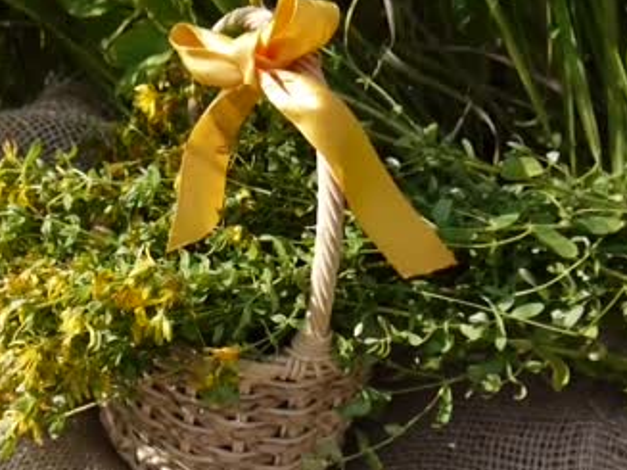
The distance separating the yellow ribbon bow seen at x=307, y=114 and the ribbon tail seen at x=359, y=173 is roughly 1.8 inches.
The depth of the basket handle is 41.4 inches.
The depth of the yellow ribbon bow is 41.5 inches.
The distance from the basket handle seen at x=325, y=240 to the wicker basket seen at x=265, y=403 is 5.2 inches.
